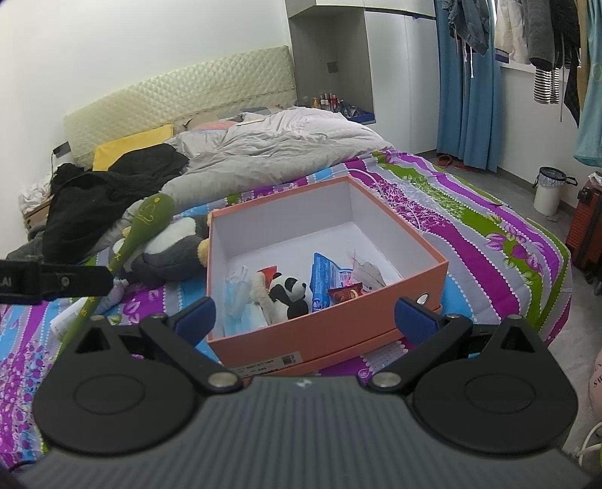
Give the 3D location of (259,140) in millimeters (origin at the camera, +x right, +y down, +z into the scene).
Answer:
(-196, -386, 1123)

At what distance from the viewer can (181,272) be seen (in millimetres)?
502

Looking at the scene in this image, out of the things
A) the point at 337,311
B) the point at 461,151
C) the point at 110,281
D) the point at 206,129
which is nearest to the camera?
the point at 110,281

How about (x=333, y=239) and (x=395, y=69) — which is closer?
(x=333, y=239)

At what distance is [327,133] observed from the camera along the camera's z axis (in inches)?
44.87

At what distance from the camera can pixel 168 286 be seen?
0.541 meters

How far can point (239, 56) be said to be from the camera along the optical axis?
169.2 cm

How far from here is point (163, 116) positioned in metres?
1.688

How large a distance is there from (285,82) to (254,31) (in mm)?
493

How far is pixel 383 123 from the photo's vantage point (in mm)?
1942

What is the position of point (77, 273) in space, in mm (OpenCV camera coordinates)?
(-154, 28, 140)

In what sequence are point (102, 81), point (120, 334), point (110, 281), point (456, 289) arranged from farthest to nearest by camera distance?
point (102, 81) → point (456, 289) → point (110, 281) → point (120, 334)

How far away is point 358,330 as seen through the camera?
1.072ft

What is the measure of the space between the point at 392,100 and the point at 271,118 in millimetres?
1079

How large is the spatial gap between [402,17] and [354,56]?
50.8cm

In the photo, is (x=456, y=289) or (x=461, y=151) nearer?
(x=456, y=289)

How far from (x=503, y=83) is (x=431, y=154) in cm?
97.2

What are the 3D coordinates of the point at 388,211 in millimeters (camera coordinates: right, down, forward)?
(137, -35, 451)

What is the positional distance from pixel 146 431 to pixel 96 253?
2.870 ft

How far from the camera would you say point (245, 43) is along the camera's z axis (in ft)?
5.605

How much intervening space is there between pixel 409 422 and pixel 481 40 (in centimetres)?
150.4

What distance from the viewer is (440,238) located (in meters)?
0.528
